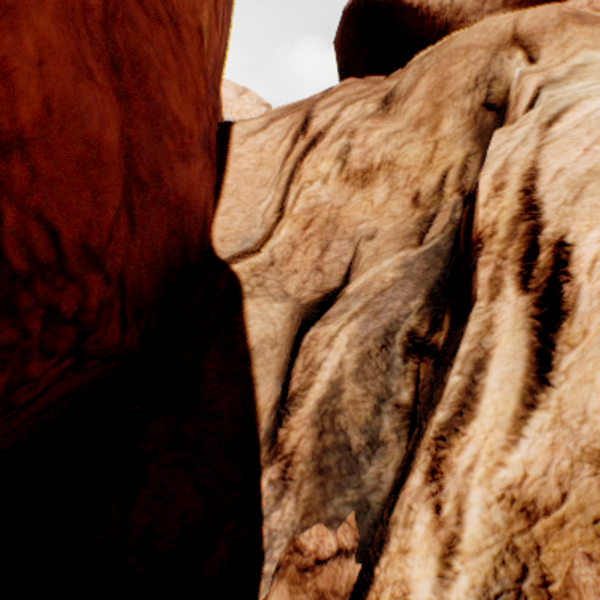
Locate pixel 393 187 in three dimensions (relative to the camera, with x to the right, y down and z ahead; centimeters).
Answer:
(117, -139, 604)

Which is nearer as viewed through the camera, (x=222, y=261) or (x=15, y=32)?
(x=15, y=32)

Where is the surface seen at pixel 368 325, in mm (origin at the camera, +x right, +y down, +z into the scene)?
(672, 229, 4801)

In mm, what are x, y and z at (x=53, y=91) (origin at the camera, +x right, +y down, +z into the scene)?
(-1358, -1183, 3009)

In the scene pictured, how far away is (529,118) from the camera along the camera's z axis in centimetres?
425

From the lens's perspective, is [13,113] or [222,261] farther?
[222,261]

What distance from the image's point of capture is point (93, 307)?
412cm

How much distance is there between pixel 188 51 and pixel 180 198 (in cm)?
139

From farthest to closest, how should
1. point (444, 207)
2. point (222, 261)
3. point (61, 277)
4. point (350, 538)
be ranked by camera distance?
1. point (222, 261)
2. point (444, 207)
3. point (350, 538)
4. point (61, 277)

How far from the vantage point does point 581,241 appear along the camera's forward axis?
295cm

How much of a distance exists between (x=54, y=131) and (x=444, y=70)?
16.0ft

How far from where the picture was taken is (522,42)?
19.6 ft

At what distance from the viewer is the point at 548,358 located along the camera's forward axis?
296 centimetres

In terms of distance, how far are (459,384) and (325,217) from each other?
3453mm

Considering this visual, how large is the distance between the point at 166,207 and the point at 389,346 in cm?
249

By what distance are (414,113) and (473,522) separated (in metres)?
5.08

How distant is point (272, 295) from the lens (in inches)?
231

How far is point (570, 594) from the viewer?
8.52 feet

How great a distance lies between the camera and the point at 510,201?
3540 mm

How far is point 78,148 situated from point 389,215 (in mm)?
3580

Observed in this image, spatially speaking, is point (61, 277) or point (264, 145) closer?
point (61, 277)

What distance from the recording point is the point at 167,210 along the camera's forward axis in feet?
16.7

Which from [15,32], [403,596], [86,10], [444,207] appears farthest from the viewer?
[444,207]
